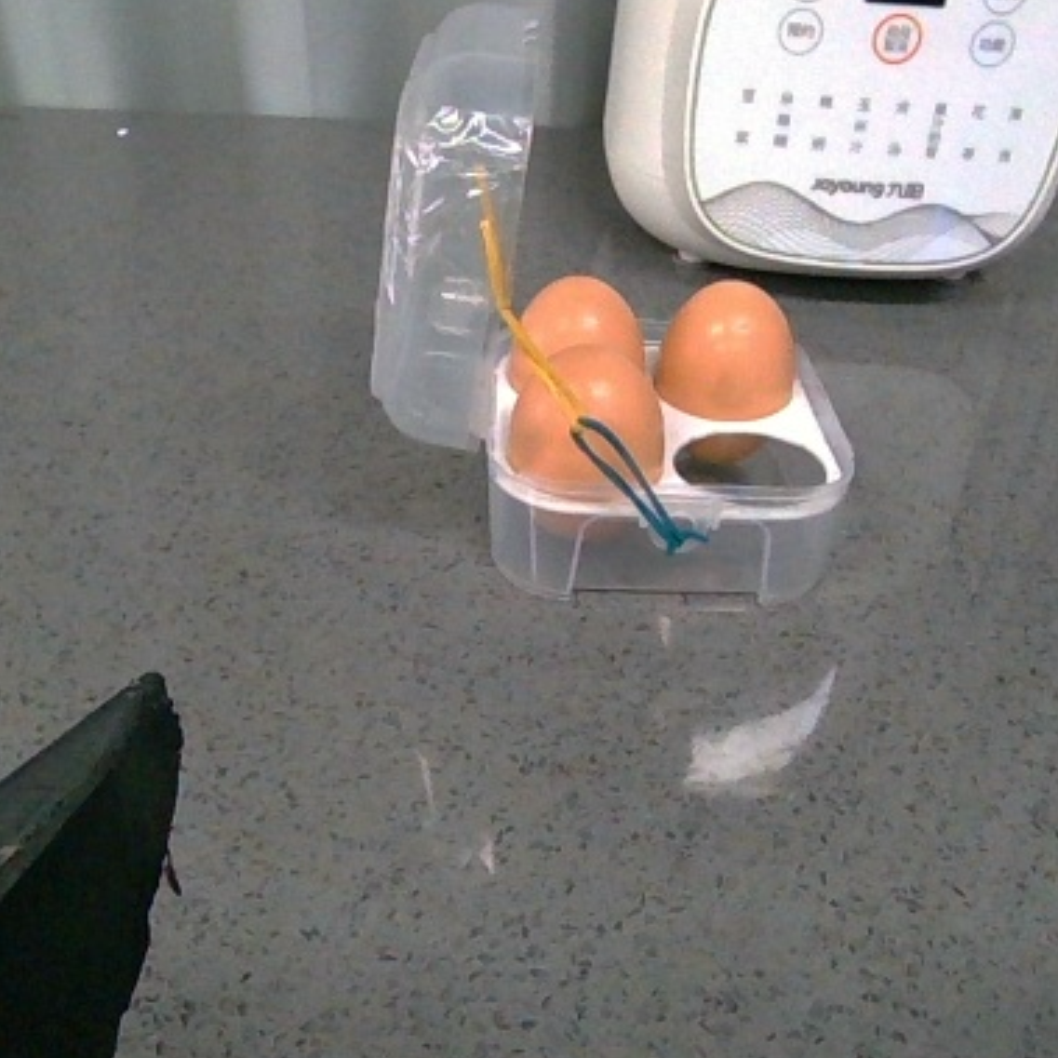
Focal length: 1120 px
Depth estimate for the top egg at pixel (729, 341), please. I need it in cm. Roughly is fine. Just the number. 33
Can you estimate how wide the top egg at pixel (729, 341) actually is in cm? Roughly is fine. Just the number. 4
